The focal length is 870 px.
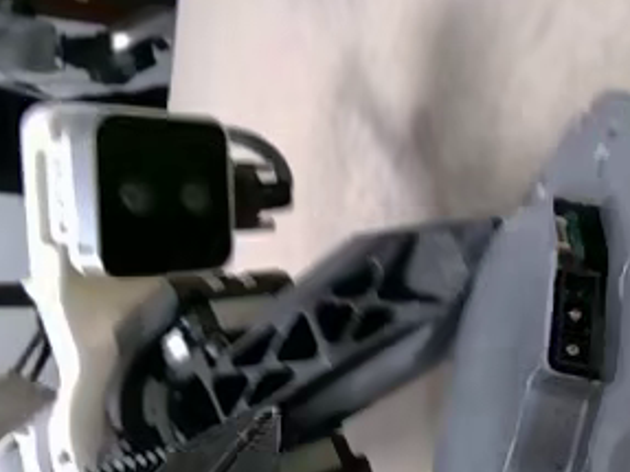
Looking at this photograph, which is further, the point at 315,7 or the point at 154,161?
the point at 315,7

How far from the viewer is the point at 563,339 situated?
0.09 m

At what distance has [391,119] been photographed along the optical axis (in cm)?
27.0

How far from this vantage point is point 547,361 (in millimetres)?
94

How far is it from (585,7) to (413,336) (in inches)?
3.16

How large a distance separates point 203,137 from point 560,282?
142 millimetres

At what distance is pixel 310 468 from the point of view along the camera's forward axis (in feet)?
0.59

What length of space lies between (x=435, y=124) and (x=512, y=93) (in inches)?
1.59

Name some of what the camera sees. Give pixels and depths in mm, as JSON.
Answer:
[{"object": "lid", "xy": [547, 402], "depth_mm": 93}]

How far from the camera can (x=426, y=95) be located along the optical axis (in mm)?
247

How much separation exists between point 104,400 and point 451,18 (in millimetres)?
131

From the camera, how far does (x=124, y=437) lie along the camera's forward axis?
0.20m

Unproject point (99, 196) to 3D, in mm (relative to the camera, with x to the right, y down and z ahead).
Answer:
(-49, -9, 210)

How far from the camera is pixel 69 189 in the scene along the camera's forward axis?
212 millimetres

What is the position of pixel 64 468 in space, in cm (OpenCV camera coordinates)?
(-5.5, 5.2, 19.8)

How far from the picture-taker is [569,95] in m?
0.18

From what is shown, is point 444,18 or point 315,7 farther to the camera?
point 315,7
